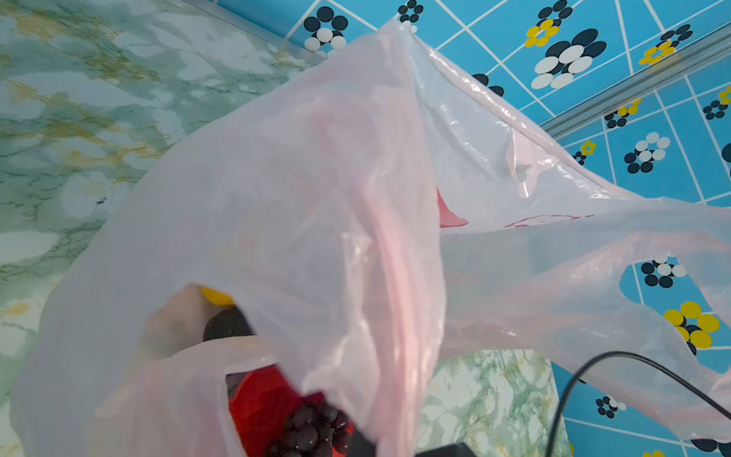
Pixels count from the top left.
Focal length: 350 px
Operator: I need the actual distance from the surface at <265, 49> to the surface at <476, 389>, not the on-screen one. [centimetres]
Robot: about 58.5 cm
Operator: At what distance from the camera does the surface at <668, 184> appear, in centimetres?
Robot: about 67.0 cm
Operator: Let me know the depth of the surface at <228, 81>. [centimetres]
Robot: about 43.3 cm
